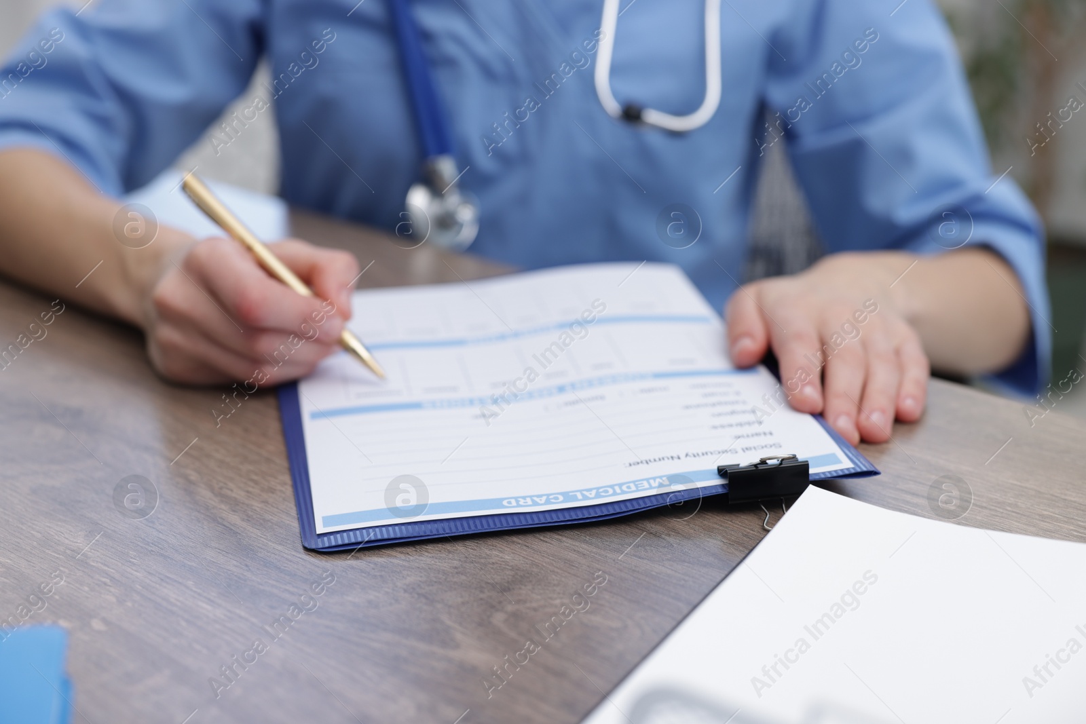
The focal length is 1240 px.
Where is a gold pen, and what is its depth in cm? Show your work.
Position in the image: (266, 260)
Edge pixels: (186, 177), (383, 374)
Size in pixels = √((383 − 186)² + (374 − 177)²) = 279 px
True size ≈ 11.9 cm
Distance from the camera = focal length × true size / size in pixels = 1240 × 11.9 / 279 = 52.9 cm
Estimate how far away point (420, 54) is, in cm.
71.1
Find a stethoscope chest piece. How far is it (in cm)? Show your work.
Position in the image: (442, 207)
Edge pixels: (429, 159), (453, 250)
Size in pixels = √((453 − 429)² + (250 − 159)²) = 94 px
True size ≈ 5.4 cm
Distance from the camera = focal length × true size / size in pixels = 1240 × 5.4 / 94 = 71.2 cm
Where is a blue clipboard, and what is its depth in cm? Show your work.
Position in the image: (482, 521)
Edge pixels: (296, 499), (877, 473)
Size in pixels = √((877 − 296)² + (499 − 473)²) = 582 px
True size ≈ 20.4 cm
Distance from the camera = focal length × true size / size in pixels = 1240 × 20.4 / 582 = 43.5 cm
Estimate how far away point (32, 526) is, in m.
0.43
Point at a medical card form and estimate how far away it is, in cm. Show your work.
Position in the image: (532, 406)
Edge pixels: (285, 428), (819, 419)
Size in pixels = √((819 − 285)² + (428 − 419)²) = 534 px
True size ≈ 21.3 cm
Distance from the camera = focal length × true size / size in pixels = 1240 × 21.3 / 534 = 49.5 cm
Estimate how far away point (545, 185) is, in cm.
74.7
